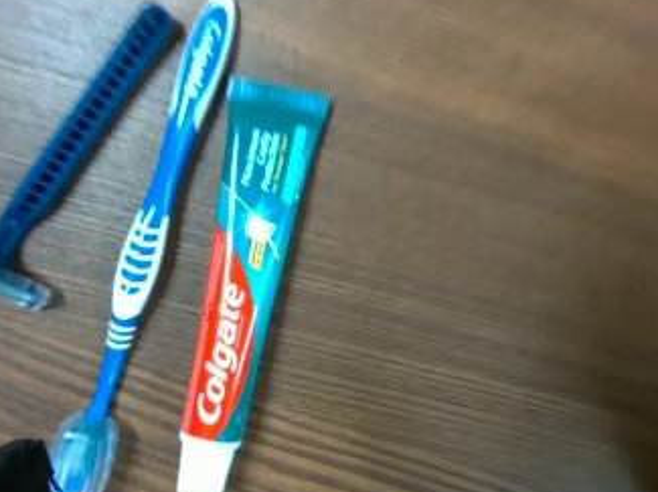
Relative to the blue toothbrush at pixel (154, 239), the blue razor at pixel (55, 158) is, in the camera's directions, 0.03 metres left, 0.03 metres up and 0.00 metres back.
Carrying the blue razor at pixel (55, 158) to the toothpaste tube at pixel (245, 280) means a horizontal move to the right in the frame.
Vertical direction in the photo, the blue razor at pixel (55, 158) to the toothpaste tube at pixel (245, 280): down.
